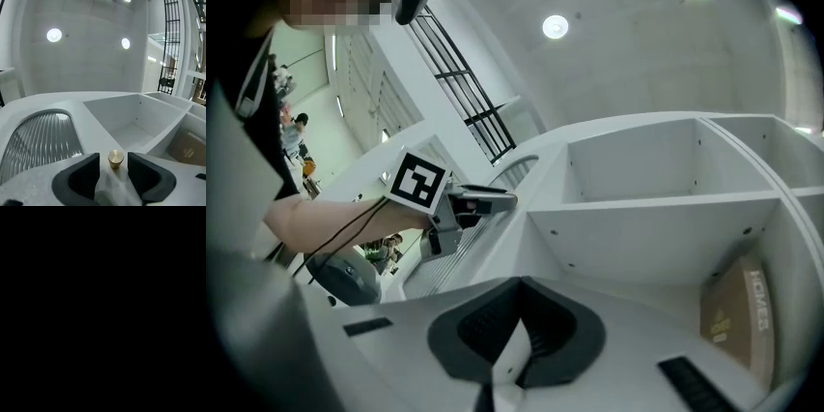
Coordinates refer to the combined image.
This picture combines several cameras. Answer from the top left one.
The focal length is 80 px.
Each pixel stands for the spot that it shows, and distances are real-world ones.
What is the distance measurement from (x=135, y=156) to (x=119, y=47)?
571.2 cm

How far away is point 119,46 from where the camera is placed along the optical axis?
4508 mm

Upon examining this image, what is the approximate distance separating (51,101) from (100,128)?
4.215 feet

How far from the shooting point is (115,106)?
461 mm

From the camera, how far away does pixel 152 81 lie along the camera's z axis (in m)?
5.59

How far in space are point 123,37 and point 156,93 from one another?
5.53 meters

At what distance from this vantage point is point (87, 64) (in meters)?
4.46

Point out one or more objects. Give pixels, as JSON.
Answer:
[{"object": "small round brass knob", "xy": [114, 159]}]

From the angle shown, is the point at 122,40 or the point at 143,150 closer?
the point at 143,150

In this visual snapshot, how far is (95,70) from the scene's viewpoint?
474.6 centimetres

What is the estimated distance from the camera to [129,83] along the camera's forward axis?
549.6 cm

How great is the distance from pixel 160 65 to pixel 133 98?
23.036ft

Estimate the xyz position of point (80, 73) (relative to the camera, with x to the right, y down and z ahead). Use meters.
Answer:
(-1.248, -1.643, 4.524)

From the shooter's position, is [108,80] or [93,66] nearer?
[93,66]

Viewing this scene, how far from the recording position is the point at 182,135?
255mm

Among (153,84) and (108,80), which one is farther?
(153,84)

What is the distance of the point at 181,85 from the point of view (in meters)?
2.83

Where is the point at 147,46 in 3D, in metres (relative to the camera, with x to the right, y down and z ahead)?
(2.788, -3.829, 4.413)
